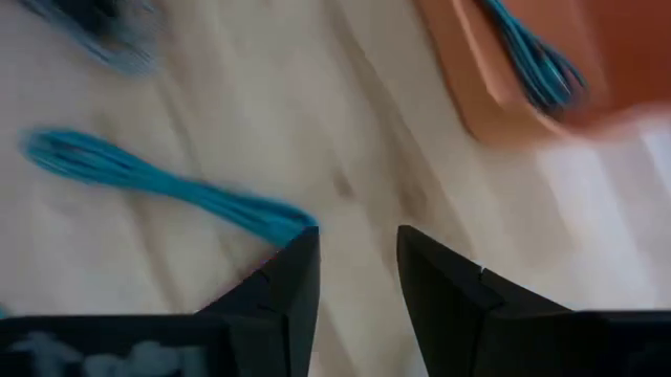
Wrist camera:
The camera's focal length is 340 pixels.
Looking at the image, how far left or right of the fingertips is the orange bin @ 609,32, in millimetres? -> right by 176
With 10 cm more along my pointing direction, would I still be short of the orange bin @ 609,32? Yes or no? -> Yes
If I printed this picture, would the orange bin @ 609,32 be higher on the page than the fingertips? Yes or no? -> Yes
